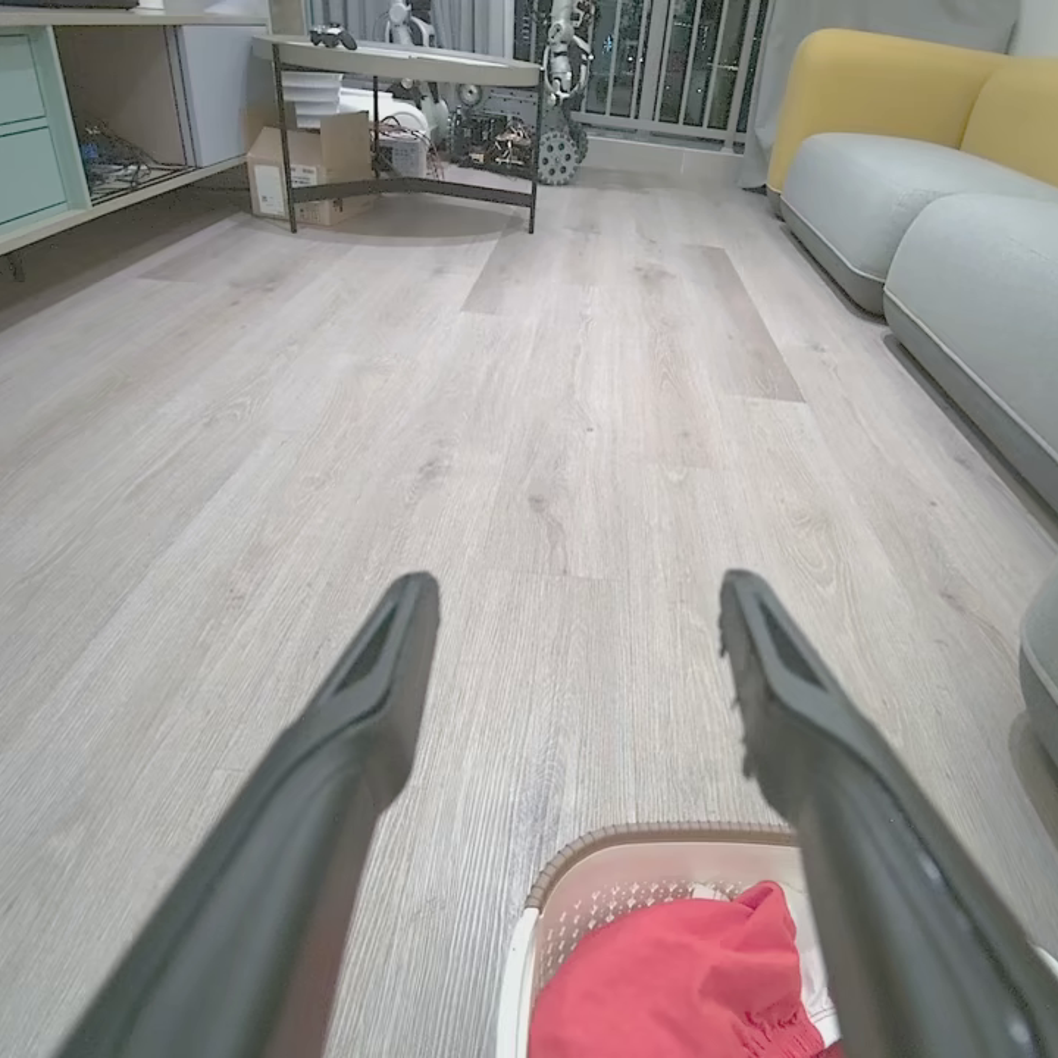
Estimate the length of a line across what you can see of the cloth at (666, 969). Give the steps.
Actual size ≈ 14.4 cm
Endpoints: (559, 969), (800, 969)
Apparent size = 800 − 559 = 241 px
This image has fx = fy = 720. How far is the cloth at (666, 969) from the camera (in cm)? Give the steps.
Depth = focal length × actual size ÷ apparent size = 720 × 14.4 ÷ 241 = 43.0 cm
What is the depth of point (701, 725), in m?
0.726
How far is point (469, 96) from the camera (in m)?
3.246
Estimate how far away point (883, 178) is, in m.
1.857
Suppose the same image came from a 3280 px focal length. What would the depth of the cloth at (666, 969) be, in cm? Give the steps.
Depth = focal length × actual size ÷ apparent size = 3280 × 14.4 ÷ 241 = 196.0 cm
